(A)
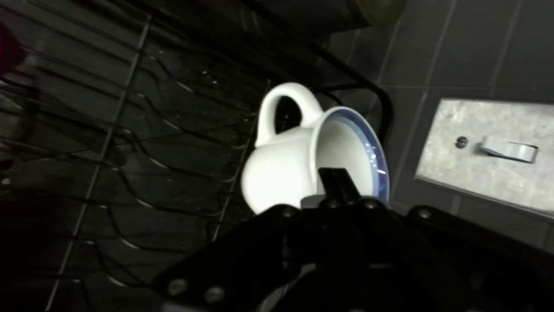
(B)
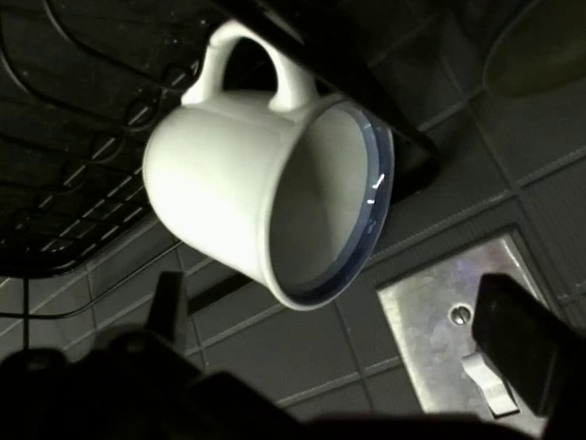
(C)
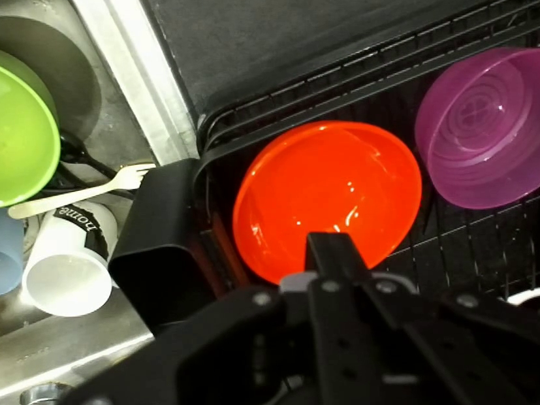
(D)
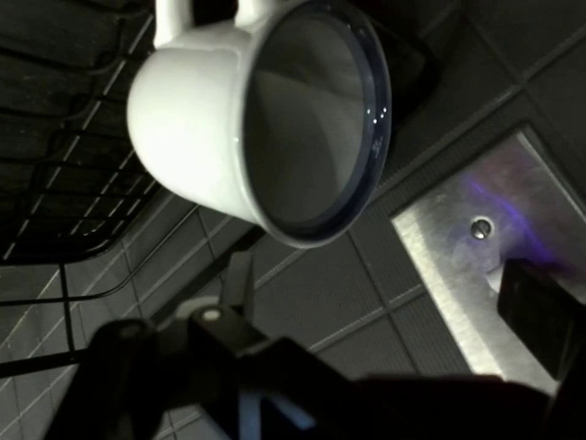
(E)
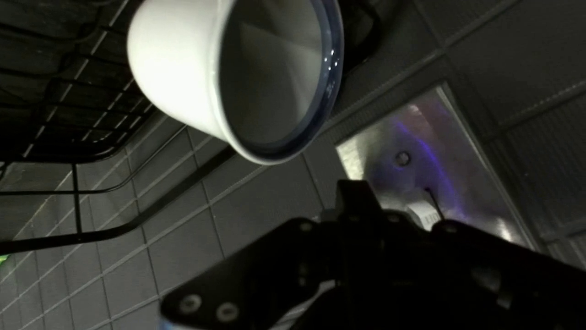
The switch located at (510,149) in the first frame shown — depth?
approx. 196 mm
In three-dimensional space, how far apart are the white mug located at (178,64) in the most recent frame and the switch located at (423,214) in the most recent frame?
approx. 131 mm
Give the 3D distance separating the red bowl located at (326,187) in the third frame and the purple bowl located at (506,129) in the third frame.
approx. 150 mm
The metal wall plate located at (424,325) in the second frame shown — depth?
approx. 245 mm
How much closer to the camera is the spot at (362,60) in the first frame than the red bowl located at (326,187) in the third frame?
74 mm
